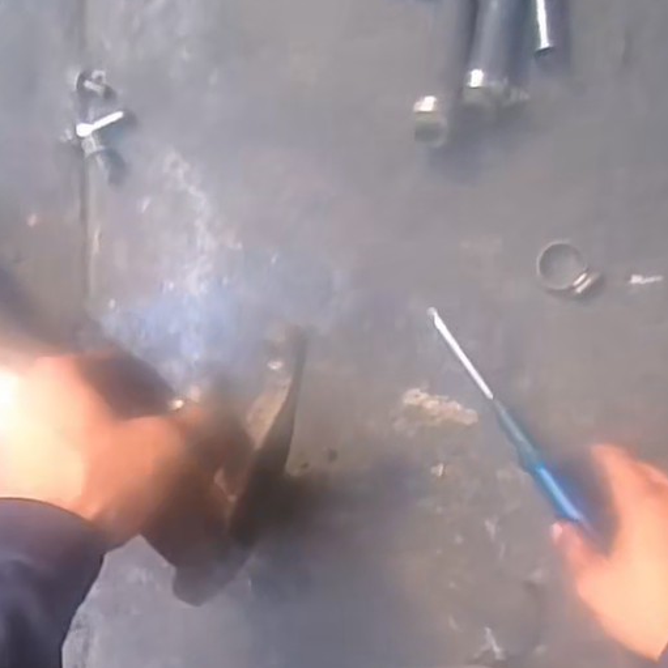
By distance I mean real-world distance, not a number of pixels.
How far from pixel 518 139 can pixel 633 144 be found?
7.2cm

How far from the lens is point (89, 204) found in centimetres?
55.0

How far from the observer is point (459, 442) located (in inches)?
20.32

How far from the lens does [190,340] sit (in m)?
0.535

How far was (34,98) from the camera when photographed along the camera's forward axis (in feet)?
1.831

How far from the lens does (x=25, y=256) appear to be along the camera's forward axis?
55.1cm

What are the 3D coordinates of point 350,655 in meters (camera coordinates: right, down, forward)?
(0.011, 0.209, 0.514)

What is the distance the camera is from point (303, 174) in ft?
1.770

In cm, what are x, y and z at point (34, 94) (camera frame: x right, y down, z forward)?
(-18.3, -14.3, 55.8)

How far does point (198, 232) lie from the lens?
543 millimetres

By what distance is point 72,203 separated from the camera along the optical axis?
55.1 centimetres

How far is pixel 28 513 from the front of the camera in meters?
0.303

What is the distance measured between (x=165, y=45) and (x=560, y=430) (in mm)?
342

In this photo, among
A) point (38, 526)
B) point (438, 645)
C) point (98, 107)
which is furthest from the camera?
point (98, 107)

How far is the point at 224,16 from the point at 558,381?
305 mm

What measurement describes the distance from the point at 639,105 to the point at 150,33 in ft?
0.994

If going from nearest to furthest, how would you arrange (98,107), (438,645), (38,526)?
(38,526) < (438,645) < (98,107)

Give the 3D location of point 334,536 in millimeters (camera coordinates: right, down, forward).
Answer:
(0, 130, 516)

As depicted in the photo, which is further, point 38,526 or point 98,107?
point 98,107

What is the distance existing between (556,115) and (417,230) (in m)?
0.108

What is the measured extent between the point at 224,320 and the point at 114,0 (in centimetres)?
20.5
